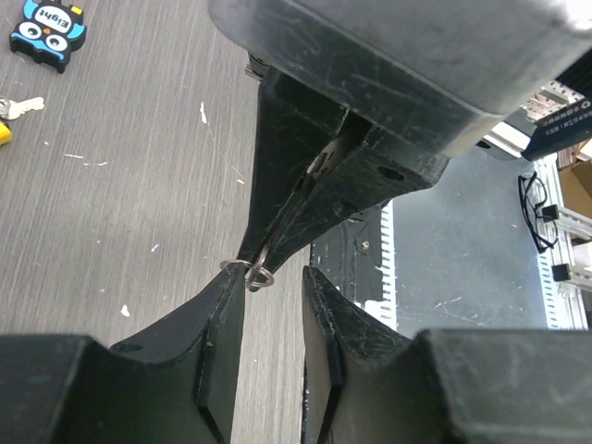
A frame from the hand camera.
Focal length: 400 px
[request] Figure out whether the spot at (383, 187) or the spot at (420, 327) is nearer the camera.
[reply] The spot at (383, 187).
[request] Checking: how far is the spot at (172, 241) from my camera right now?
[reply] 39.4 cm.
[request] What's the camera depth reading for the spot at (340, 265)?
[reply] 49.1 cm.
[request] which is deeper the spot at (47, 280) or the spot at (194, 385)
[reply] The spot at (47, 280).
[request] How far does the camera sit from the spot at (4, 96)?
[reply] 34.9 cm.
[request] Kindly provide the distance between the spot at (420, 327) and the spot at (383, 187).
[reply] 45.6 cm.
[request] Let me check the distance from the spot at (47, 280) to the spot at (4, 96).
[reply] 17.4 cm.
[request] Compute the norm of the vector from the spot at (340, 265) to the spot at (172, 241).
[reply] 20.5 cm.
